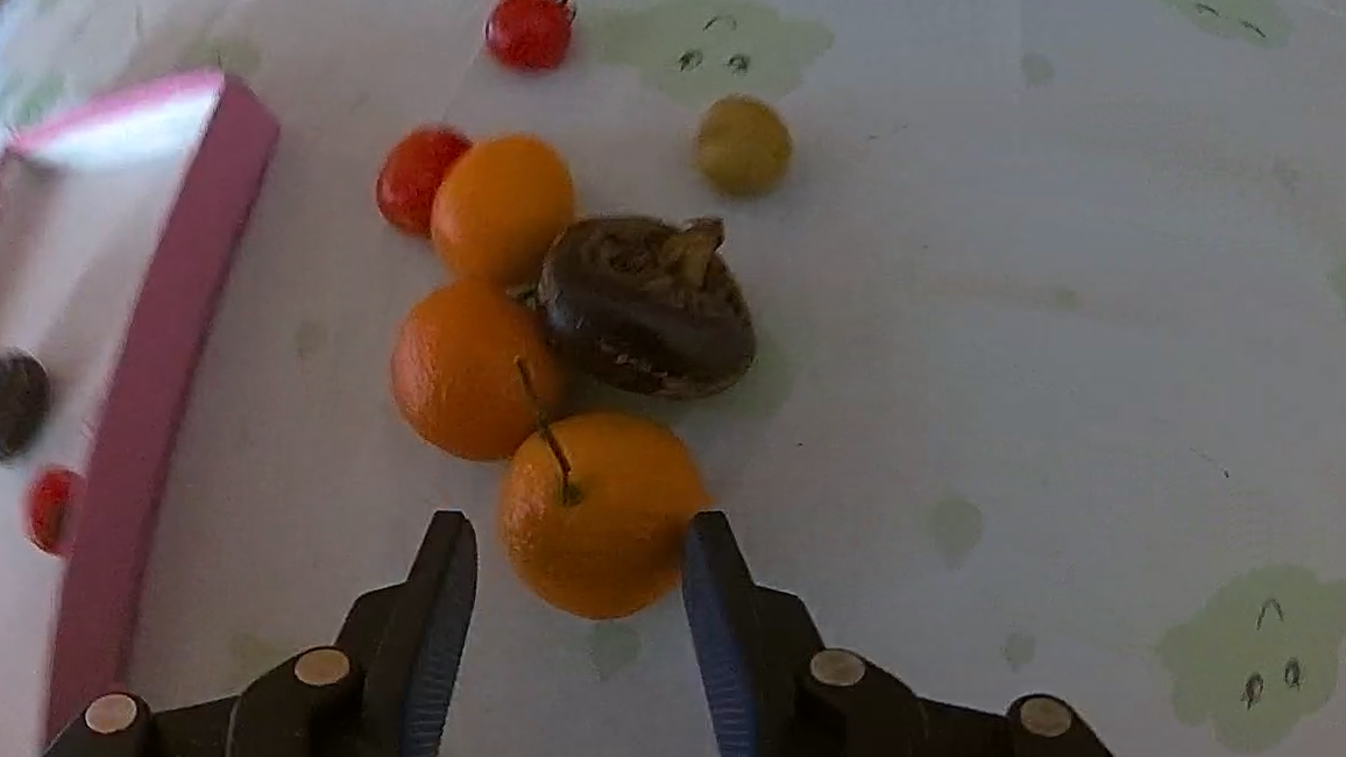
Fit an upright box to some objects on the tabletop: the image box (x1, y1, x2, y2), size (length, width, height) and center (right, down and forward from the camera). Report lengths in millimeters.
yellow round fruit: [695, 95, 793, 196]; [21, 19, 19]; [18, -55, 169] mm

